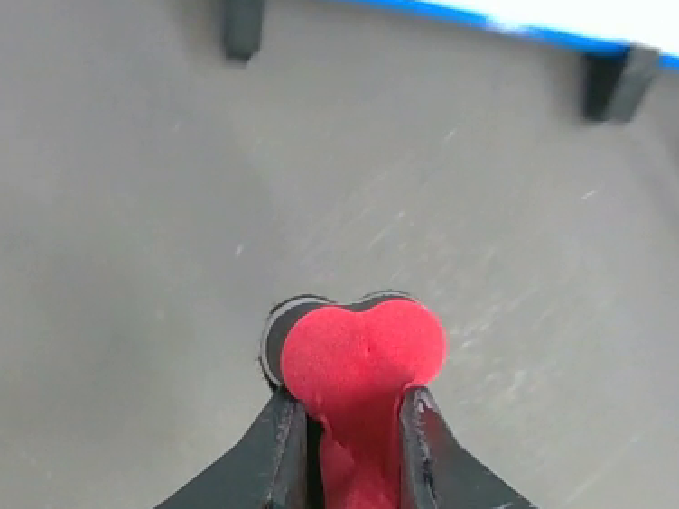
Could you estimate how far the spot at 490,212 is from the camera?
287 mm
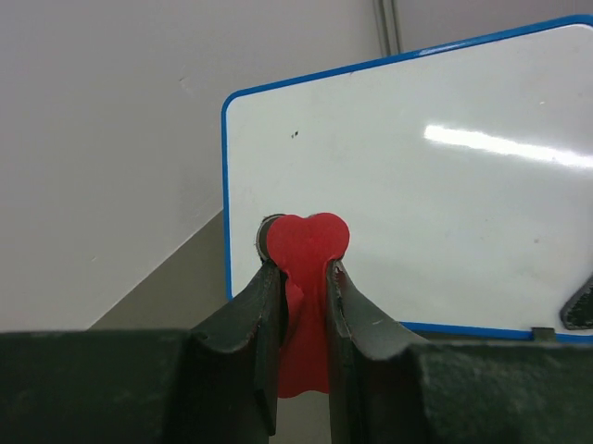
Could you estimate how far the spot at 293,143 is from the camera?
318 mm
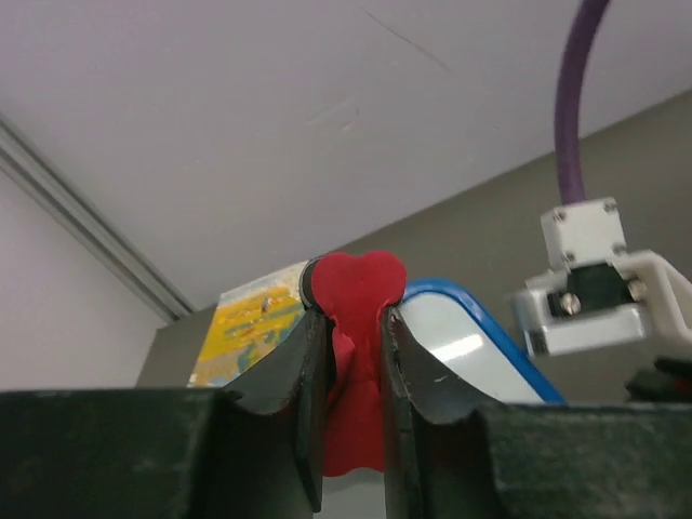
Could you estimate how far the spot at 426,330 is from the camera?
159 mm
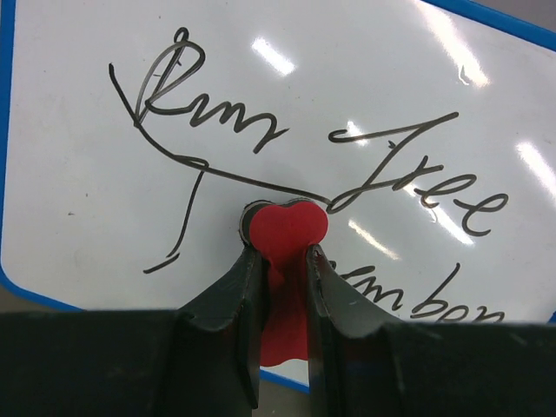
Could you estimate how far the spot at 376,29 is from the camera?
139 mm
